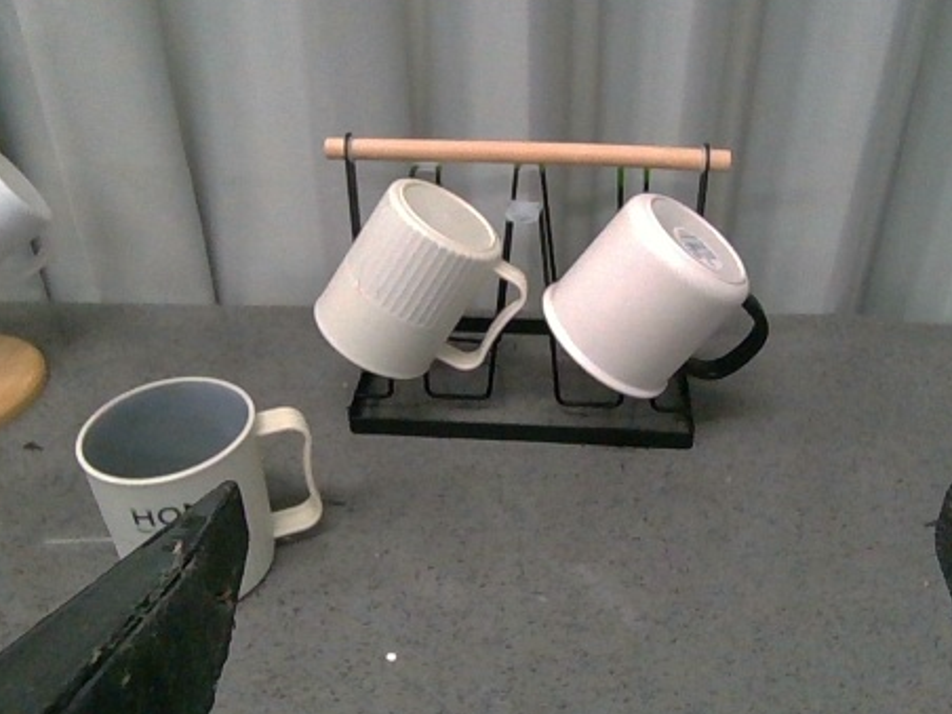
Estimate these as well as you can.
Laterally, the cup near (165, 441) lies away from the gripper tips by 7.5 inches to the left.
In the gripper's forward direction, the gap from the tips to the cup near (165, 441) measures 10.7 inches.
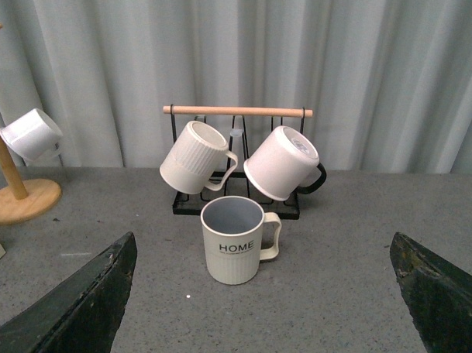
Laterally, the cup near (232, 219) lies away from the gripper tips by 0.3 inches to the left.
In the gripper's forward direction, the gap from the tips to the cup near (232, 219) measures 11.2 inches.
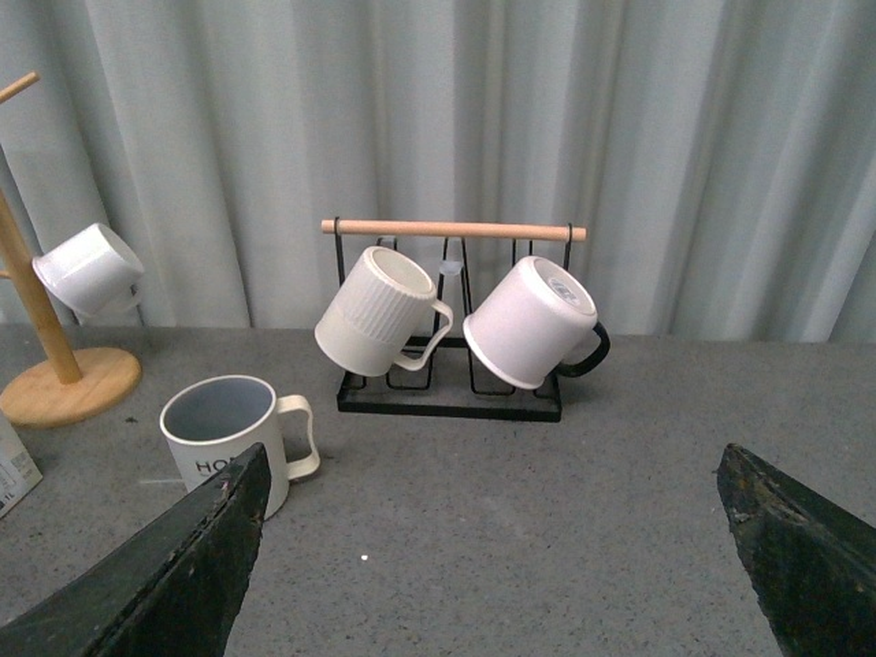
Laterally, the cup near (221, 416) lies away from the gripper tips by 7.4 inches to the left.
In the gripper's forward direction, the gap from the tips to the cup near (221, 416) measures 10.8 inches.
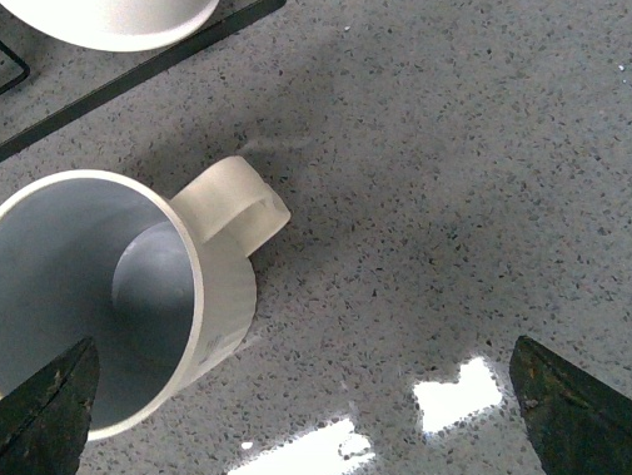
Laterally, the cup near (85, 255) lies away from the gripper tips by 3.2 inches to the left.
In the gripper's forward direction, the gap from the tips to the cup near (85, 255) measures 4.2 inches.
